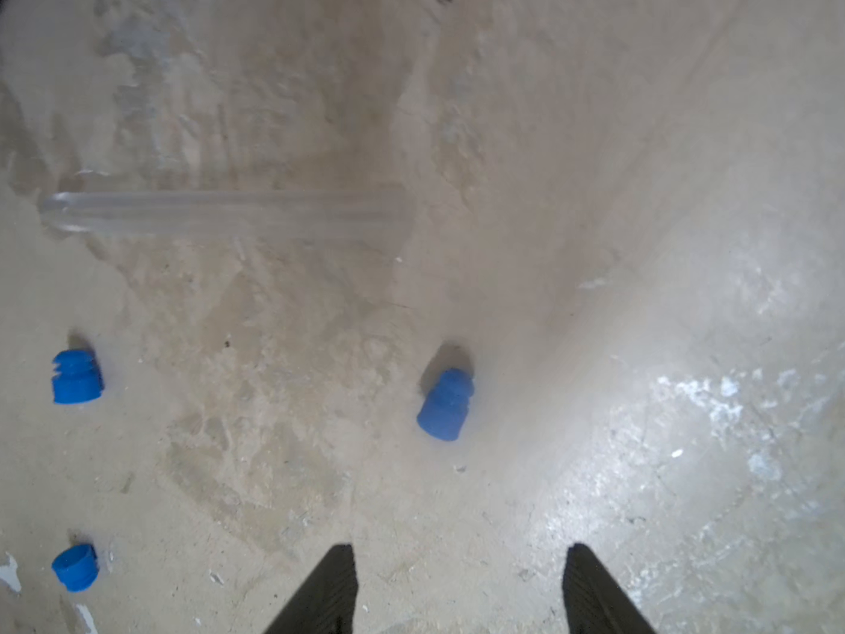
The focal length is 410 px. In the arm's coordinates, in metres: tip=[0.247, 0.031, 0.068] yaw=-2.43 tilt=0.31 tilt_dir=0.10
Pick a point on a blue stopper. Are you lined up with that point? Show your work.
Blue stopper: pixel (441, 419)
Where the gripper would land: (500, 438)
Gap right in the picture ~ -0.018 m
Gap up in the picture ~ 0.013 m
Picture right, in the arm's axes = (cos(yaw), sin(yaw)) = (cos(-2.43), sin(-2.43)) = (-0.757, -0.653)
Picture up, in the arm's axes = (-sin(yaw), cos(yaw)) = (0.653, -0.757)
Move = gap right * picture right + gap up * picture up = -0.018 * (-0.757, -0.653) + 0.013 * (0.653, -0.757) = (0.022, 0.002) m
Goal = tip + move = (0.247, 0.031) + (0.022, 0.002) = (0.269, 0.033) m
Length of the move = sqrt(0.022**2 + 0.002**2) = 0.022 m
Lined up (within 0.02 m)? 0.022 >= 0.02, so no
